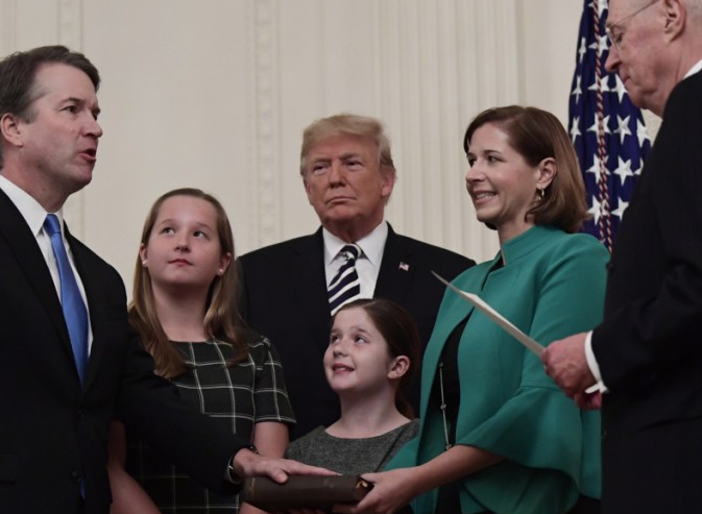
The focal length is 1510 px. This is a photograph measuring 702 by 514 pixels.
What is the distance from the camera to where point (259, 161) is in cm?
615

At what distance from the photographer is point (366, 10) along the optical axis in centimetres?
626

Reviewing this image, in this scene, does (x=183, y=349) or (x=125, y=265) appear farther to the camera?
(x=125, y=265)

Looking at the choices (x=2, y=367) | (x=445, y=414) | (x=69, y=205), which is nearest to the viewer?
(x=2, y=367)

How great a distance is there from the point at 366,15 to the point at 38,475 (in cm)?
377

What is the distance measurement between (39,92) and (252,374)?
872mm

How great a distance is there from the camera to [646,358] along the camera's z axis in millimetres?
2414

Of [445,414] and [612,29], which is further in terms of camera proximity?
[445,414]

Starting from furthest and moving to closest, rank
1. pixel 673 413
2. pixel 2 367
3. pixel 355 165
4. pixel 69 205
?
1. pixel 69 205
2. pixel 355 165
3. pixel 2 367
4. pixel 673 413

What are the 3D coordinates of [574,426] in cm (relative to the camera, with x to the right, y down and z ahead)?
(47, 36, 319)

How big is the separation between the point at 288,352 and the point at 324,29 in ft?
8.13

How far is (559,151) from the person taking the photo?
3474 millimetres

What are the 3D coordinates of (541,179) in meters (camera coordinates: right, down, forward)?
(0.44, -0.18, 3.47)

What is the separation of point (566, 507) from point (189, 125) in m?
3.40

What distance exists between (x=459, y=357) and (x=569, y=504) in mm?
404

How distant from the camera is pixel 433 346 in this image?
135 inches

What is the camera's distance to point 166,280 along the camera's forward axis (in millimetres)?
3725

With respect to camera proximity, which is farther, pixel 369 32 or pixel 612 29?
pixel 369 32

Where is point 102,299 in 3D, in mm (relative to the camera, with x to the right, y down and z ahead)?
(-523, 90, 3181)

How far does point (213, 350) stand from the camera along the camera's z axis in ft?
12.0

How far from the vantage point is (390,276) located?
4.25 m

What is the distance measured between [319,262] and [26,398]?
158 cm

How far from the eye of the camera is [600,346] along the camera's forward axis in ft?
8.16
